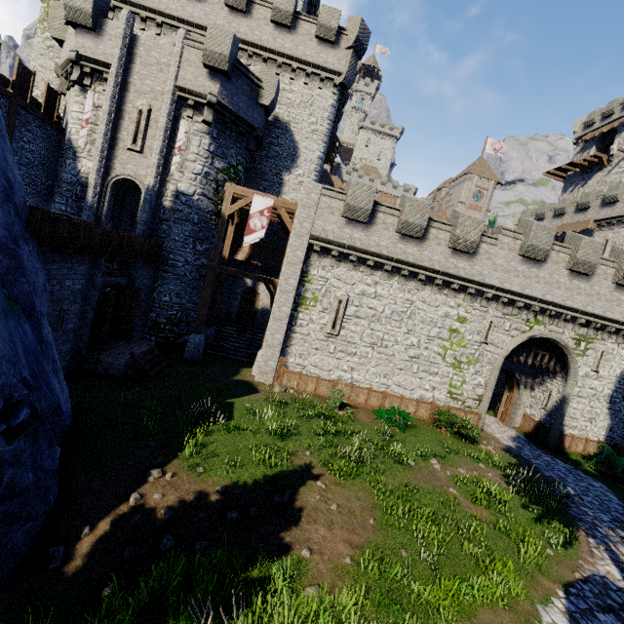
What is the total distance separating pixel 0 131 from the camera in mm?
7996

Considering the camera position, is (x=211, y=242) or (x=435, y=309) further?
(x=211, y=242)

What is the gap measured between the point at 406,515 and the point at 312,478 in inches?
117

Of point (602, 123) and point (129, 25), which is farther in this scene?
point (602, 123)

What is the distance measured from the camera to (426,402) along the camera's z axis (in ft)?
59.3

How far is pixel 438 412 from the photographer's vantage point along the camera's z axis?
1709 centimetres

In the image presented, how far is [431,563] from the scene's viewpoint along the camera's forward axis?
777 cm

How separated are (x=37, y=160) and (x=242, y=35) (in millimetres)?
14762

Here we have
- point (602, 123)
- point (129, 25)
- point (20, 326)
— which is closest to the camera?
point (20, 326)

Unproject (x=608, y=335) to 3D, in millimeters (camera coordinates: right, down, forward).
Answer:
(17827, 1434, 18734)

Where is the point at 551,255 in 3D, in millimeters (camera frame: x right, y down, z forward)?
(13330, -3122, 17375)

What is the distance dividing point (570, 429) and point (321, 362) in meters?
16.1

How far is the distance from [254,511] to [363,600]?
9.98 ft

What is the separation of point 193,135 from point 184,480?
17.5 metres

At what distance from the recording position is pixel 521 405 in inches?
848

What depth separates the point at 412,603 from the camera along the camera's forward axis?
6.58 meters

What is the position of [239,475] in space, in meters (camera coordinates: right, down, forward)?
(-2.06, 4.64, 8.86)

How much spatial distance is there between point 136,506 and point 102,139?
716 inches

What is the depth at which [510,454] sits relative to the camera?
53.3 feet

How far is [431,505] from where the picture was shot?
10133mm

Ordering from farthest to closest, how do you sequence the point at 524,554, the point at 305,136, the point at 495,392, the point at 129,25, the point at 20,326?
the point at 495,392 > the point at 305,136 > the point at 129,25 > the point at 524,554 > the point at 20,326

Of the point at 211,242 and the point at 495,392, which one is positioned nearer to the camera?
the point at 211,242

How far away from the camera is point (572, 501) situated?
42.4 ft
